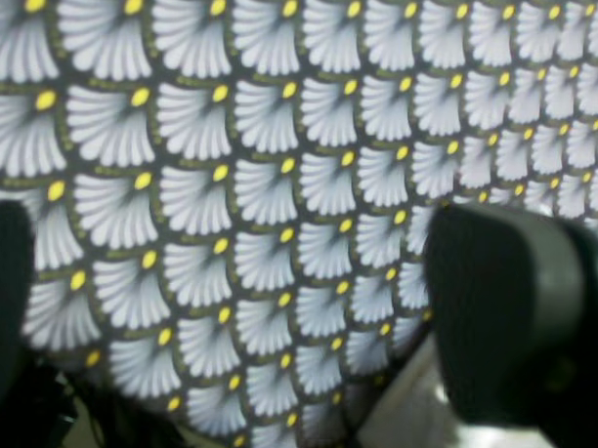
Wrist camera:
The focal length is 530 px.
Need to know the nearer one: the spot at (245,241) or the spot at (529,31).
the spot at (245,241)
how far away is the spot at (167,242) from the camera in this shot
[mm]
184 mm
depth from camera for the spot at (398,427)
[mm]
252 mm
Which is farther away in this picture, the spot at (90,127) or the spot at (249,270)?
the spot at (249,270)
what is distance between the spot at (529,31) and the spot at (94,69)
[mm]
201 mm
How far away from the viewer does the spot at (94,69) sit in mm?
158 mm
